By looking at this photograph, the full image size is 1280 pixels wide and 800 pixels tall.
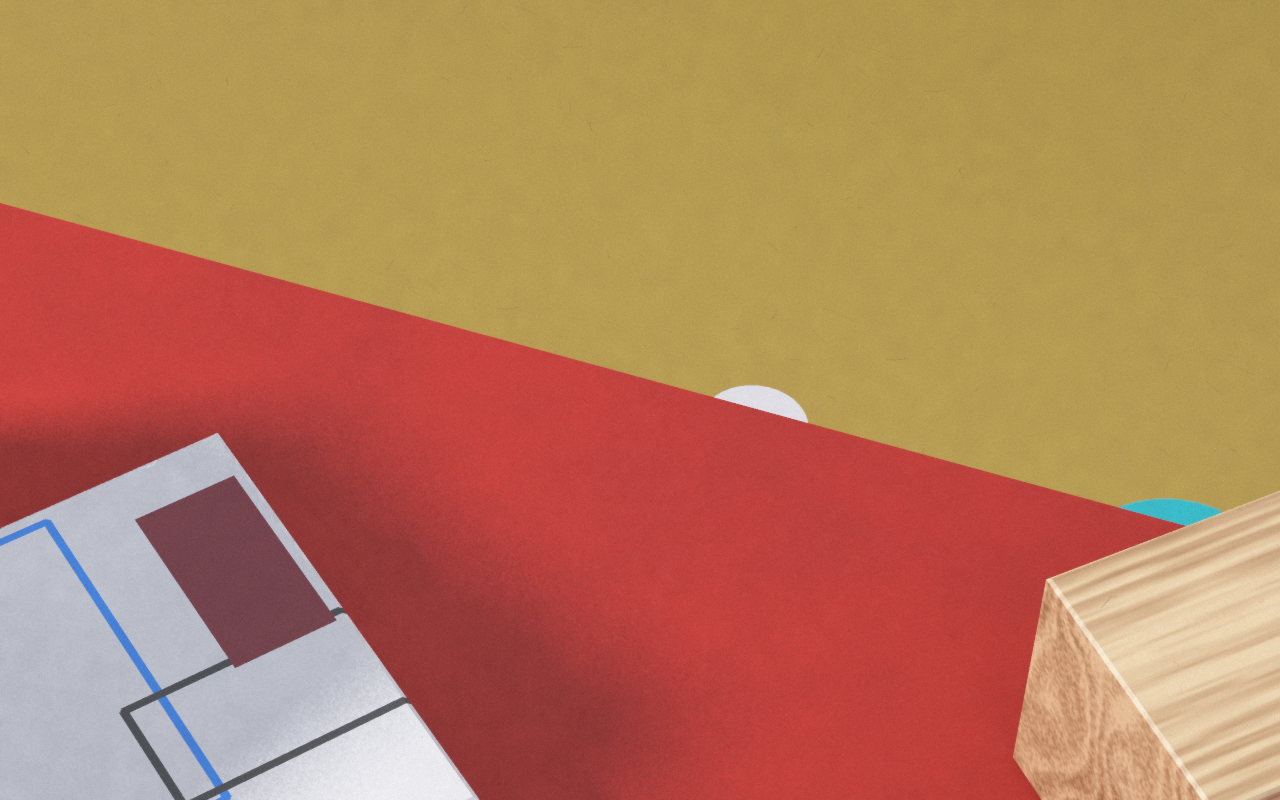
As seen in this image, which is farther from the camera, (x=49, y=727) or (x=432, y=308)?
(x=432, y=308)

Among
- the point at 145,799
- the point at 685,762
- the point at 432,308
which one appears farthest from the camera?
the point at 432,308

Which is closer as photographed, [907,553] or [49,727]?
[49,727]

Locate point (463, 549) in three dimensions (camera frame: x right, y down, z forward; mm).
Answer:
(-30, 25, 548)

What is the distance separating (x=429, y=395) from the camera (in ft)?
1.873

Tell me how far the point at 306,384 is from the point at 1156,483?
4.458 feet

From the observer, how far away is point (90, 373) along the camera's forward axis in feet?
1.878

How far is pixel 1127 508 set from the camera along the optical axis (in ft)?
2.807

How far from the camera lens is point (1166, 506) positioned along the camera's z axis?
85.6 centimetres

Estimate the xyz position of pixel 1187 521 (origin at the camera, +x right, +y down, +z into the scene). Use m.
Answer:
(0.144, 0.032, 0.853)

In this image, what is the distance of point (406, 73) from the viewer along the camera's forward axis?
209.7cm

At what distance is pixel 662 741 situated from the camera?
52.3 cm

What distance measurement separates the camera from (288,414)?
567 mm

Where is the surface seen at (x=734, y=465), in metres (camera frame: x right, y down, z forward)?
(0.016, 0.011, 0.562)

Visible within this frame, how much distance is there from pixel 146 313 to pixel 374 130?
1.490 meters

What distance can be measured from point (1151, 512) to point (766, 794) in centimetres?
35.9

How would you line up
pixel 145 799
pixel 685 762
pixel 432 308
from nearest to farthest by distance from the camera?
pixel 145 799 → pixel 685 762 → pixel 432 308

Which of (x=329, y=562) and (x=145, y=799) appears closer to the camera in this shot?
(x=145, y=799)

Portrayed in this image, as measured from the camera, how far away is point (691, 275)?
1.984 metres

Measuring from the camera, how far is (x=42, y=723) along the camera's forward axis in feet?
1.603

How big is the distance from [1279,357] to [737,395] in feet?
3.672

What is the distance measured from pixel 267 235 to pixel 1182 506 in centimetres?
120.8

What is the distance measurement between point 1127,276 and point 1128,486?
169 millimetres
